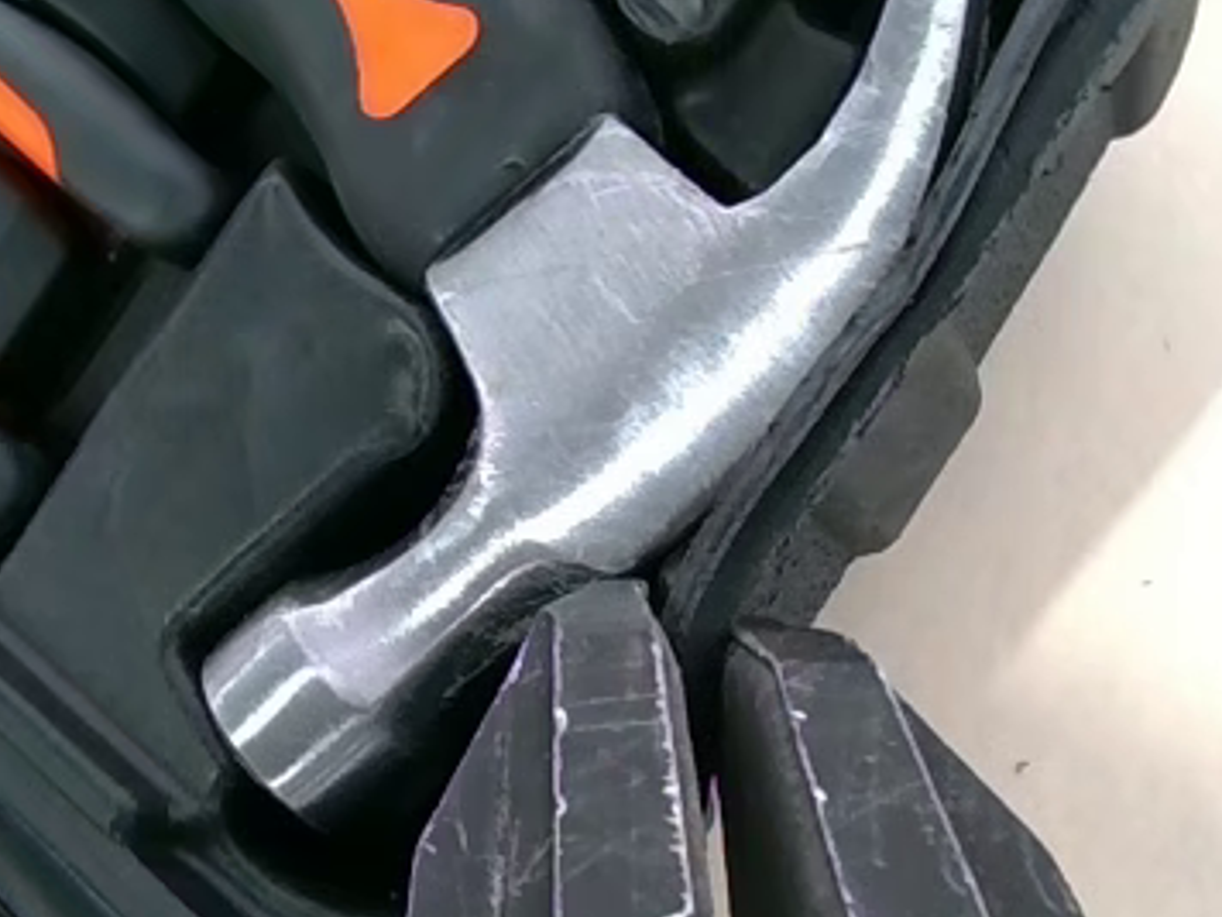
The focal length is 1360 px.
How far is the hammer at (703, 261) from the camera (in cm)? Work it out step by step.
Real size ≈ 8.7 cm
Endpoints: (218, 718), (971, 10)
Apparent size = √((971 - 218)² + (718 - 10)²) = 1034 px
Depth = focal length · real size / apparent size = 1360 · 8.7 / 1034 = 11.4 cm
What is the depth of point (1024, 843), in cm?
7.3
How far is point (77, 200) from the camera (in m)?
0.153
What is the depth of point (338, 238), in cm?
13.5
